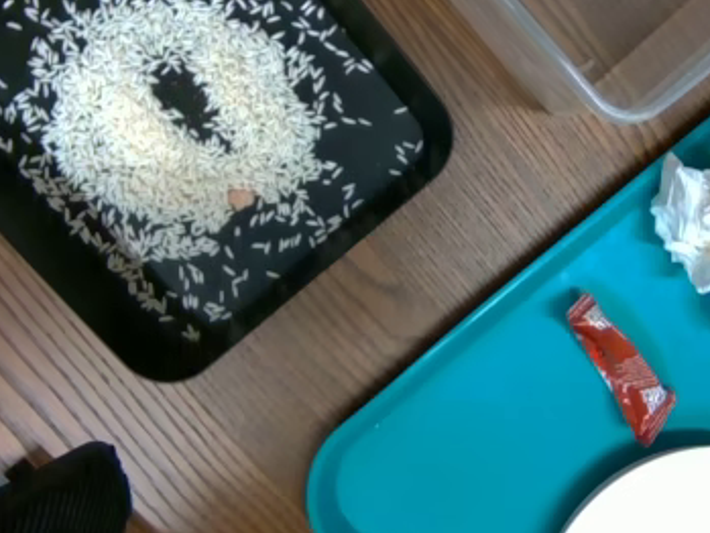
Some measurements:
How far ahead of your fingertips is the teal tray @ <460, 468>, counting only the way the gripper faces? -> 0.197 m or so.
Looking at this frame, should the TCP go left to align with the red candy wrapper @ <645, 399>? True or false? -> false
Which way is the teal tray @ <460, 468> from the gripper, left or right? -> Hmm, right.
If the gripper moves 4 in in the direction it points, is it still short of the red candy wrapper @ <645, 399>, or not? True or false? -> true
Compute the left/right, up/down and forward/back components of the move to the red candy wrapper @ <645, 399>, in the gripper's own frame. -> Go 0.108 m right, 0.154 m down and 0.207 m forward.
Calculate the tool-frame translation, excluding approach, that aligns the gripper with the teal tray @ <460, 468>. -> To center the teal tray @ <460, 468> on the tool axis, the gripper moves 0.011 m right and 0.194 m down.
